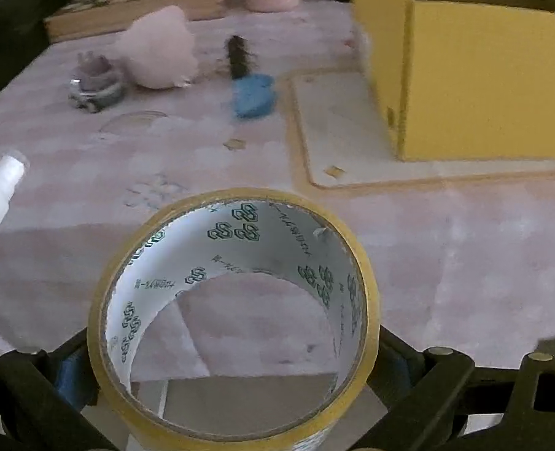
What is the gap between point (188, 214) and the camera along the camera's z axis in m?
0.130

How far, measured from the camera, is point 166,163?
1.101 feet

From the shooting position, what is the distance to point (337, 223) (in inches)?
5.07

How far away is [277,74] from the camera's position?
0.445 meters

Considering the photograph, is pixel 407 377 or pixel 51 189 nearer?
pixel 407 377

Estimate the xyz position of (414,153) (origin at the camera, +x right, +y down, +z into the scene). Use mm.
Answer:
(98, -50, 315)

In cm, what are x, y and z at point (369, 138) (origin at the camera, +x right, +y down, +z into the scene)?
(7.2, -6.6, 34.4)

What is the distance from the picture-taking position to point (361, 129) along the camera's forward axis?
0.355 metres

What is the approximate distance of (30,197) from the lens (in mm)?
316

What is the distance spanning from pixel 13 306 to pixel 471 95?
15.72 inches

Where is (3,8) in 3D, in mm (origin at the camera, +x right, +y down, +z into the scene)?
(-491, -399, 664)

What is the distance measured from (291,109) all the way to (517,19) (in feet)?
0.672

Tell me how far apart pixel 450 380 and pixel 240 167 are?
10.37 inches

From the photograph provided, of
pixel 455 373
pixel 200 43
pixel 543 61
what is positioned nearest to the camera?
pixel 455 373

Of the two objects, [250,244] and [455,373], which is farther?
[250,244]

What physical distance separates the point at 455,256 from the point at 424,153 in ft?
0.247

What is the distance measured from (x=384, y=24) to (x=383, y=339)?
0.276 meters

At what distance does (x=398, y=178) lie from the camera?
30.6cm

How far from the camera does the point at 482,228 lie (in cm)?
28.9

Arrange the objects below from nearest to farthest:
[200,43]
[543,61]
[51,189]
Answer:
[543,61] < [51,189] < [200,43]

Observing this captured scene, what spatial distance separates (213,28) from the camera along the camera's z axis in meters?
0.581

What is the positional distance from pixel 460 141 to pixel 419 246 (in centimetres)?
8.2

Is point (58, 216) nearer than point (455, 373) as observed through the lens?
No
